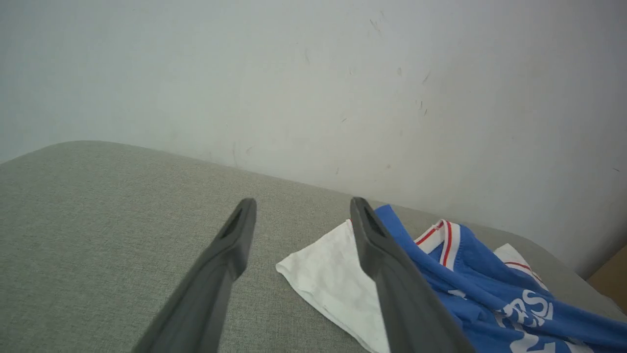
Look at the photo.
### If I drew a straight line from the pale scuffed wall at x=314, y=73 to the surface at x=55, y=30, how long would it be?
54.6 cm

